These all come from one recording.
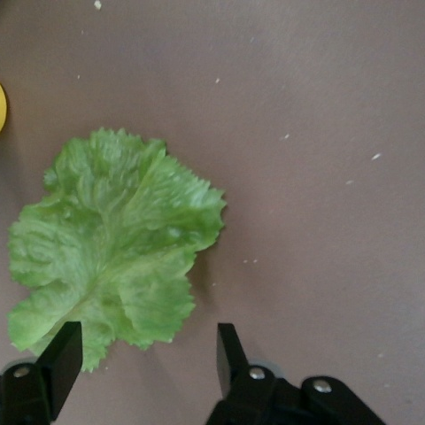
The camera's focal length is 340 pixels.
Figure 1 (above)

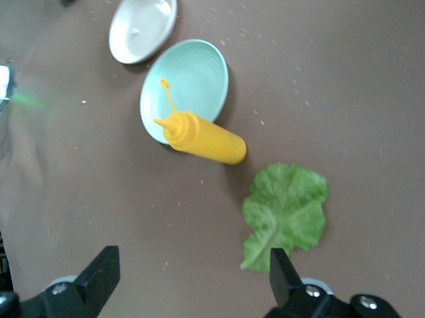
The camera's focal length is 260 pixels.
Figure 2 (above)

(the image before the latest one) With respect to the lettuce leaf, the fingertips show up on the right side of the frame.
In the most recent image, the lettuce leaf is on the right.
